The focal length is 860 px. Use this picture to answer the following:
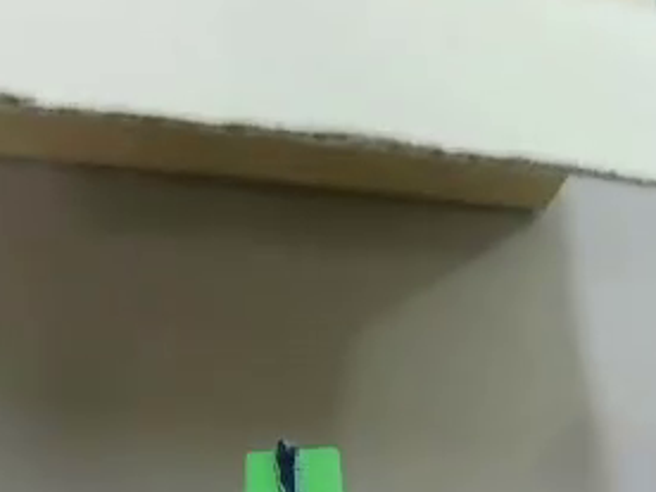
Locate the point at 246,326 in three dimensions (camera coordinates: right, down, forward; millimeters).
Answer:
(-27, 27, 290)

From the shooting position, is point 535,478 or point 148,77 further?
point 535,478

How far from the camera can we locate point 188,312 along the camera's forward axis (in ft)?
0.95

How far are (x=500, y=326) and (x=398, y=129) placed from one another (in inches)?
7.47

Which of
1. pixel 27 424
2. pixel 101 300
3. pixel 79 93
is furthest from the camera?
pixel 101 300

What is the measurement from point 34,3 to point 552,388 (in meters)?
0.22

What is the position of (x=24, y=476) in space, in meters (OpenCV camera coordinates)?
(-0.091, 0.071, 0.245)

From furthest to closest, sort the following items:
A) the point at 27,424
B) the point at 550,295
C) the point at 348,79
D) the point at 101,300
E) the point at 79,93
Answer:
the point at 550,295 → the point at 101,300 → the point at 27,424 → the point at 348,79 → the point at 79,93

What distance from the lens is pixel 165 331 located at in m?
0.28

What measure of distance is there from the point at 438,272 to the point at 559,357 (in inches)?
2.18

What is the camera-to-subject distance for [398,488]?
0.27 m

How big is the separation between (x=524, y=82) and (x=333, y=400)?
0.14 metres

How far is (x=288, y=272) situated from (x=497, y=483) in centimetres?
10.3

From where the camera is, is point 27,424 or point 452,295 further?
point 452,295

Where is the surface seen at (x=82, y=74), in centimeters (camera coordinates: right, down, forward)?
(-3.9, -2.8, 13.3)

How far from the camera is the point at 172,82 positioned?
0.14 metres

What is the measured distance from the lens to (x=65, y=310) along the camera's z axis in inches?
10.98

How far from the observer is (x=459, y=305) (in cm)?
31.3

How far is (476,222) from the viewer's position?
336 mm

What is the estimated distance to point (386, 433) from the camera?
0.28 metres

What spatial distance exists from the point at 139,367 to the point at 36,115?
9.6 centimetres

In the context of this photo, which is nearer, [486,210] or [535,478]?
[535,478]

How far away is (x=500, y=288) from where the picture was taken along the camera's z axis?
1.053 ft
